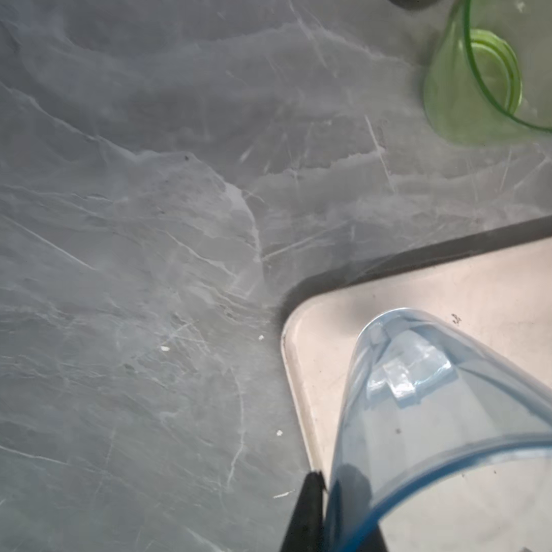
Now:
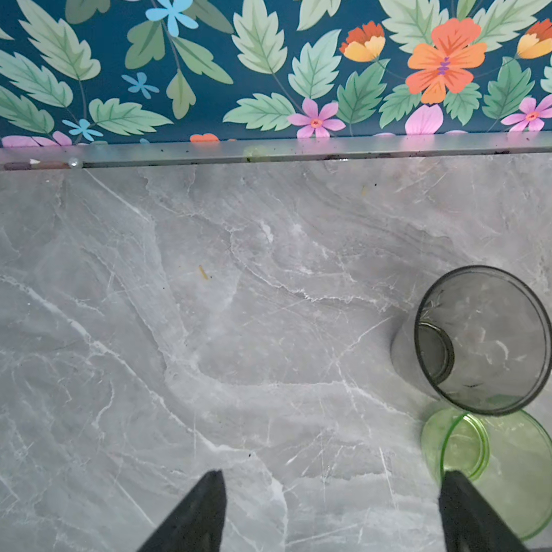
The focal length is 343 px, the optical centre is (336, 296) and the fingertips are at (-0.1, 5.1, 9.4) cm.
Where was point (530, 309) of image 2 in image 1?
out of view
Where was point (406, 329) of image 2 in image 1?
out of view
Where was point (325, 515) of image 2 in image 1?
[305, 217]
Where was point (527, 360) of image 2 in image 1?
out of view
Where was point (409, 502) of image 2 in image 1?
[411, 183]
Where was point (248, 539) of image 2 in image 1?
[213, 261]
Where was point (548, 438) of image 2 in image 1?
out of view
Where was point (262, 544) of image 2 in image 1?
[232, 263]
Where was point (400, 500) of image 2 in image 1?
[399, 182]
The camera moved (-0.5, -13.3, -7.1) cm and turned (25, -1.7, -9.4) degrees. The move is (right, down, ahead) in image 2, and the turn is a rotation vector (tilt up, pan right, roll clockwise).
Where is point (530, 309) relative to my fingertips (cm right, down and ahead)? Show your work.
Same point in image 1: out of view, so can't triangulate
Depth ≈ 21.2 cm
Right of the camera = (x − centre x) × depth / focal length = (530 − 336) × 21.2 / 343 = 12.0 cm
Down from the camera = (y − centre y) × depth / focal length = (309 − 296) × 21.2 / 343 = 0.8 cm
From the fingertips = (right, down, depth) − fingertips = (12.0, 0.8, 21.2) − (-0.1, 5.1, 9.4) = (12.1, -4.3, 11.8) cm
If I closed now, would that point be between the fingertips? no
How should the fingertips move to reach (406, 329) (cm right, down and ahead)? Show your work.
Same point in image 1: out of view, so can't triangulate
Depth ≈ 23.5 cm
Right of the camera = (x − centre x) × depth / focal length = (406 − 336) × 23.5 / 343 = 4.8 cm
Down from the camera = (y − centre y) × depth / focal length = (329 − 296) × 23.5 / 343 = 2.3 cm
From the fingertips = (right, down, depth) − fingertips = (4.8, 2.3, 23.5) − (-0.1, 5.1, 9.4) = (4.9, -2.8, 14.1) cm
If I closed now, would that point be between the fingertips? no
